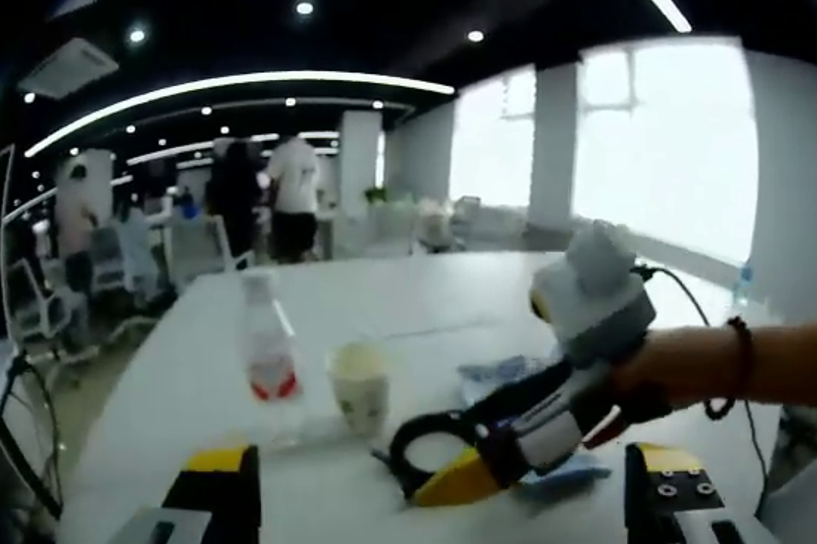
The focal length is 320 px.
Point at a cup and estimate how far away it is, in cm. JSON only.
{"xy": [361, 386], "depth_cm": 27.1}
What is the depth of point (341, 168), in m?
4.92
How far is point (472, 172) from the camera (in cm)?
401.9
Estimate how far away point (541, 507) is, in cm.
22.7
